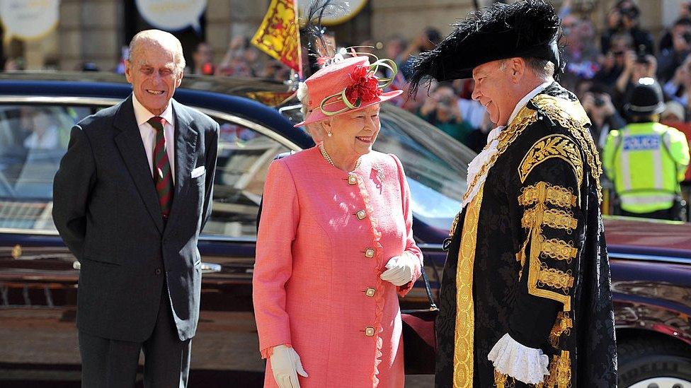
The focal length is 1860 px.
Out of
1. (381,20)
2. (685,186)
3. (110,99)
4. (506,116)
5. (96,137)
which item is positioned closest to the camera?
(506,116)

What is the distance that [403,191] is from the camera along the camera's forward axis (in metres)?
6.48

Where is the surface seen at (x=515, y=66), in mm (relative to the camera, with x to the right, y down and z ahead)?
(516, -390, 5652)

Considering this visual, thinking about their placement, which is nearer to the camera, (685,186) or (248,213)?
(248,213)

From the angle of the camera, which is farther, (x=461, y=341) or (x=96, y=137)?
(x=96, y=137)

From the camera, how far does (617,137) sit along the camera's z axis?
15.3 m

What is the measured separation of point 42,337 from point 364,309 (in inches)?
105

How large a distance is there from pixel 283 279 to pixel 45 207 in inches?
137

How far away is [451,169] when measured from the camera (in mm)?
9086

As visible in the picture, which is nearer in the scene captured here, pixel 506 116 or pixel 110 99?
pixel 506 116

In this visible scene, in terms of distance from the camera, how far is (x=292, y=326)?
6035 mm

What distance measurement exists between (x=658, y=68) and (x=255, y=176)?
12.4 metres

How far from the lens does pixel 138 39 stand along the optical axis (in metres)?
7.09

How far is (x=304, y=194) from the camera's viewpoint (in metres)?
5.98

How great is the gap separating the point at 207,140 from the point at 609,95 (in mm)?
12525

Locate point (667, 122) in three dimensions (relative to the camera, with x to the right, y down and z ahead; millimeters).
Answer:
(2934, -652, 16937)

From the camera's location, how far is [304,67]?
29.0 ft

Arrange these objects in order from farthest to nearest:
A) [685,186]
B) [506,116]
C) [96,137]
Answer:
[685,186]
[96,137]
[506,116]

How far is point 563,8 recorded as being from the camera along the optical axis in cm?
2277

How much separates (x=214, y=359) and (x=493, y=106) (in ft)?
9.31

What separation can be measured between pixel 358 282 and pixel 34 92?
3.19 meters

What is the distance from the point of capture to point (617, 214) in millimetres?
16016

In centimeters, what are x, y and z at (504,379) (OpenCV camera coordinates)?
(47, 55, 548)
